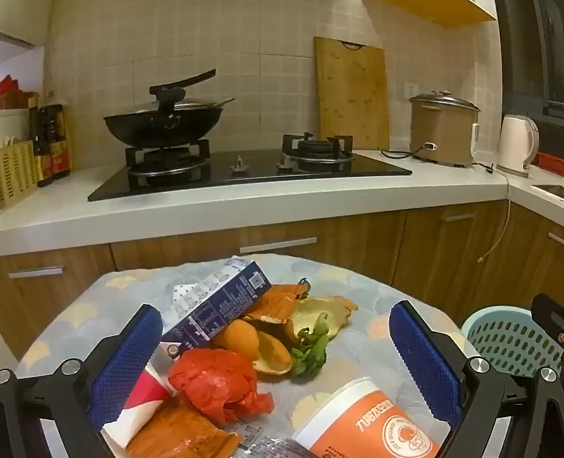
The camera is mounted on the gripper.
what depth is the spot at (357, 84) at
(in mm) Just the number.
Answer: 981
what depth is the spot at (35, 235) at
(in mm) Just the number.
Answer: 354
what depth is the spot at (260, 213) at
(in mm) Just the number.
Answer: 470
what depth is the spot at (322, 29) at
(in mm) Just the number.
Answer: 892
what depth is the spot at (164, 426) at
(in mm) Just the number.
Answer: 178
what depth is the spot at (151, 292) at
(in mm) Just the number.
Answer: 372
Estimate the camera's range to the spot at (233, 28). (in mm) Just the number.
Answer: 810
